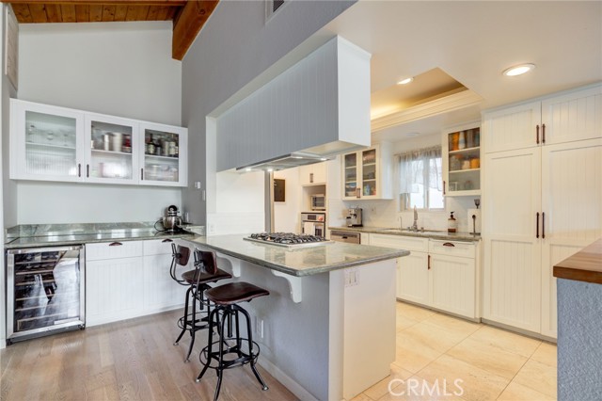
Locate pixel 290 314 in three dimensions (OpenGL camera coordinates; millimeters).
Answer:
(-76, -803, -2002)

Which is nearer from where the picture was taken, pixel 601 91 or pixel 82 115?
pixel 601 91

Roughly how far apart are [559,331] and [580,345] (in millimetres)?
52

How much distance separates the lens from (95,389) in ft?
6.40

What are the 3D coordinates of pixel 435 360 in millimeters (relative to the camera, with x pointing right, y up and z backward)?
(1087, -1300, -2311)

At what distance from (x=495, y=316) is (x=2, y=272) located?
4.71 meters

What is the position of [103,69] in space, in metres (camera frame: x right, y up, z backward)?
(-2.58, 1.72, -3.73)

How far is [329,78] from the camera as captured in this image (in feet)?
6.04

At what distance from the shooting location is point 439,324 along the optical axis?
9.96 feet

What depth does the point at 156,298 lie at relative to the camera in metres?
3.36

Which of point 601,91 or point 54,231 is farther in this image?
point 54,231

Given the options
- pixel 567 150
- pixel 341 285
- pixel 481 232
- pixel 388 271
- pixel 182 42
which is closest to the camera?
pixel 341 285

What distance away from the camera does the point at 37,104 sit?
3.00 metres

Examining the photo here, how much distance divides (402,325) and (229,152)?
262cm

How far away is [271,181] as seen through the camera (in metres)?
4.19

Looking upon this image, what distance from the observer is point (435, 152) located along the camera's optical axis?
3996 millimetres

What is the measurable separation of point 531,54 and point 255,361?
114 inches

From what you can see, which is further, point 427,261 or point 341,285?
point 427,261

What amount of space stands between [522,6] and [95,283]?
4.09 meters

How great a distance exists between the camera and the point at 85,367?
2217mm

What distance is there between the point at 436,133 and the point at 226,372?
3.78 m

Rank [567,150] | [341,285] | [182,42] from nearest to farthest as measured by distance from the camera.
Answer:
[341,285] → [567,150] → [182,42]

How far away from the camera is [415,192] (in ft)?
14.0
